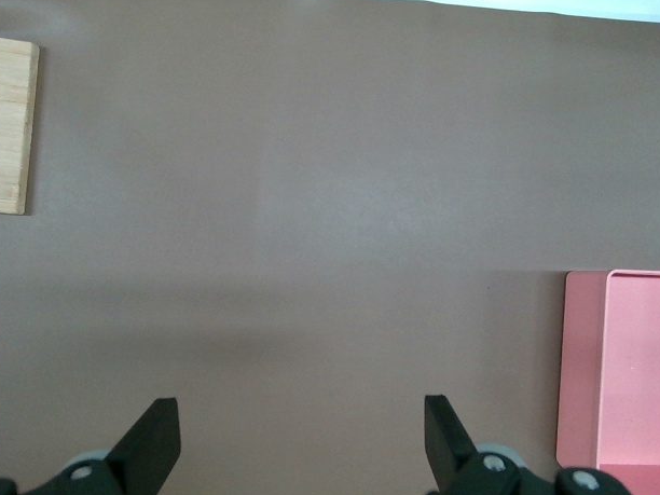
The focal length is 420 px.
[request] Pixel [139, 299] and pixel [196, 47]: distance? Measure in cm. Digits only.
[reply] 37.3
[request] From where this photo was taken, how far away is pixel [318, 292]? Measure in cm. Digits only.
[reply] 61.5
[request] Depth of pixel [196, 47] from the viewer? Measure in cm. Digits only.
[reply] 60.3
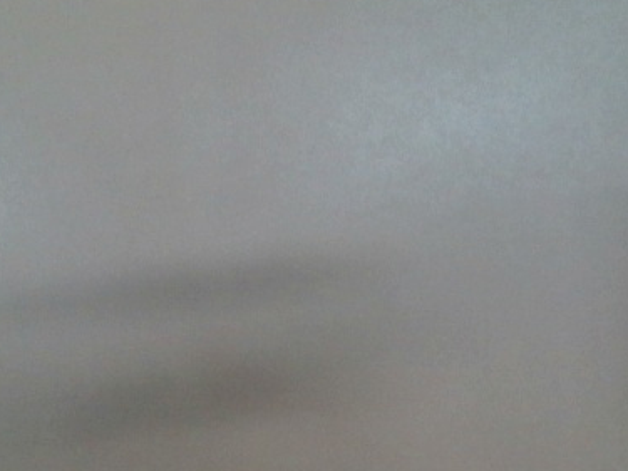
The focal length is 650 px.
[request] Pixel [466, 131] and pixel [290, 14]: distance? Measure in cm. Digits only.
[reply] 16.5
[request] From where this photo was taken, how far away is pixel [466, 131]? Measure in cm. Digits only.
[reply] 52.3
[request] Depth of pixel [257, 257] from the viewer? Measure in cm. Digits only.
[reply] 53.9
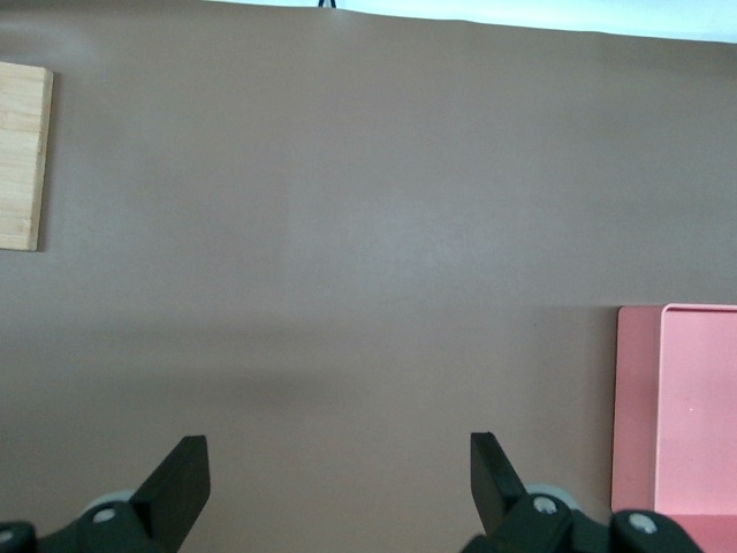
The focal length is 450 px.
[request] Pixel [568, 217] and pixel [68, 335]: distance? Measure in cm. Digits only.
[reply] 70.4
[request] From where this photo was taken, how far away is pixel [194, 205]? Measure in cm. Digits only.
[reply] 60.0
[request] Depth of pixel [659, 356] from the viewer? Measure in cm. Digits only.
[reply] 54.0
